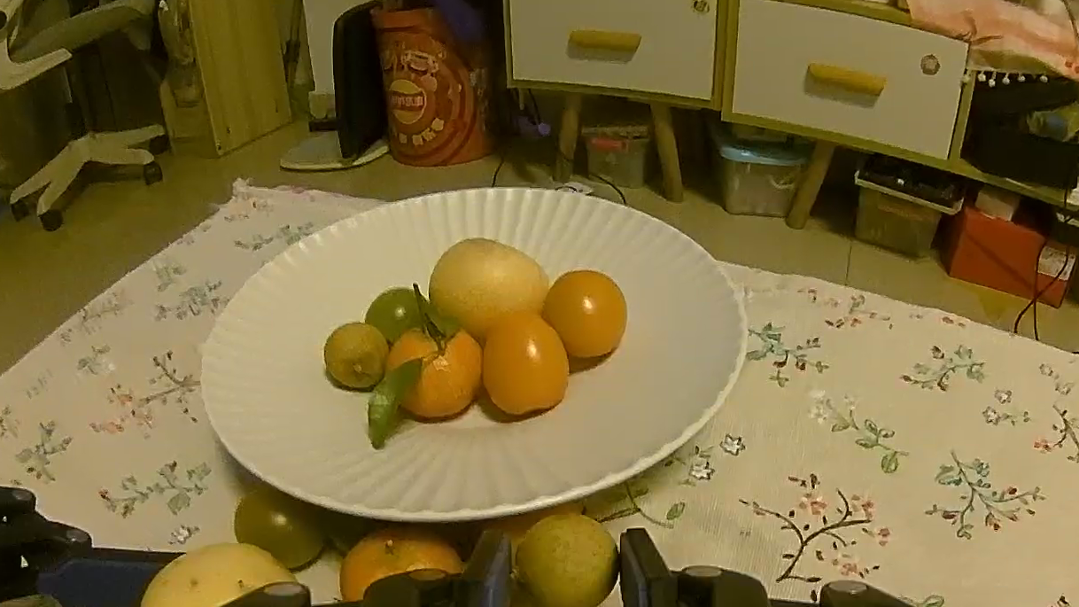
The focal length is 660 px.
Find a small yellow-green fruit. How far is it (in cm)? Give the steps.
Location: (567, 561)
Edges: (534, 522), (601, 602)
Span in the image = sqrt((601 - 534)**2 + (602 - 522)**2) = 104 px
Actual span ~ 2.5 cm
Depth = focal length * actual span / span in the image = 660 * 2.5 / 104 = 15.9 cm
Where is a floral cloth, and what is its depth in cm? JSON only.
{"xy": [968, 484], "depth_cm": 22.4}
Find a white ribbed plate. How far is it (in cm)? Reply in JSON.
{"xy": [286, 448], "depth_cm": 20.5}
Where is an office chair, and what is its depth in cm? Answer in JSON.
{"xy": [56, 58], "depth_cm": 109.5}
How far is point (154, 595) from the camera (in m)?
0.132
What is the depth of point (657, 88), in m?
1.010
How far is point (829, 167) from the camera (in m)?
1.024
